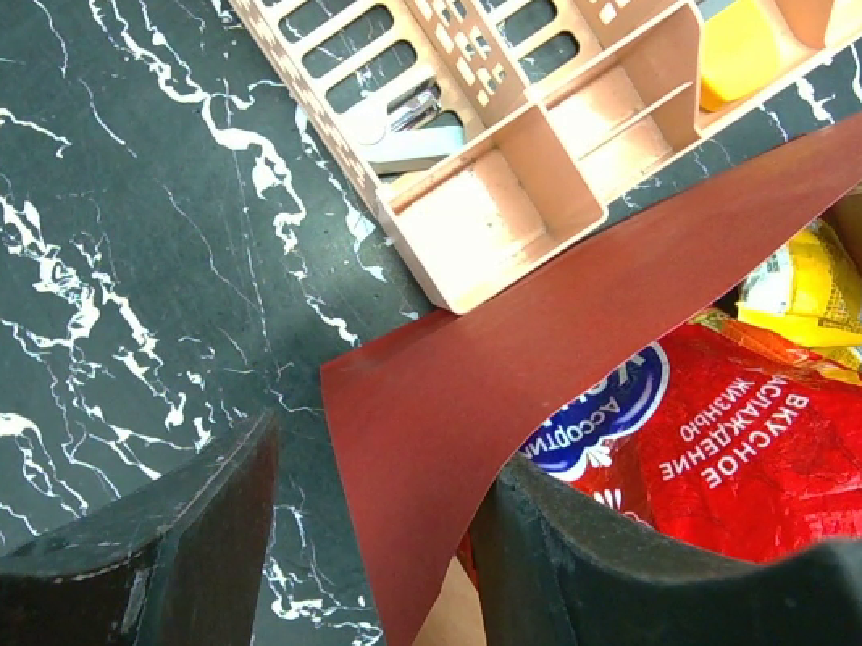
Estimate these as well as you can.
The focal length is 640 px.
- Would you say the yellow packet near (807, 296) is left or right of the gripper?
- With the gripper as reference, the yellow packet near (807, 296) sits to the right.
- How deep is the yellow packet near (807, 296) relative to the fingertips, in the gripper's pointing direction? Answer in centimeters.
- In the gripper's forward direction, the gap from the tips to the yellow packet near (807, 296) measures 13.0 centimetres.
- tool tip to the chip bag near (735, 441), distance please
Answer in centimeters.
- The distance from the fingertips to the chip bag near (735, 441) is 17.8 centimetres.
